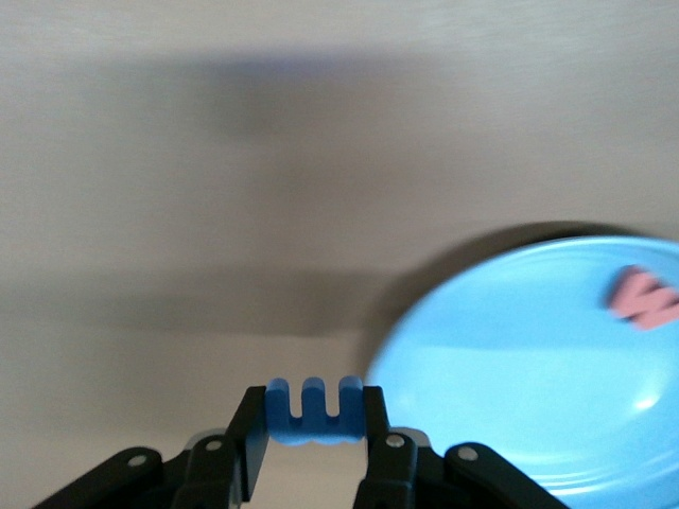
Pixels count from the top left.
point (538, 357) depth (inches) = 8.5
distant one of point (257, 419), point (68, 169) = point (68, 169)
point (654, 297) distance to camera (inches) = 7.3
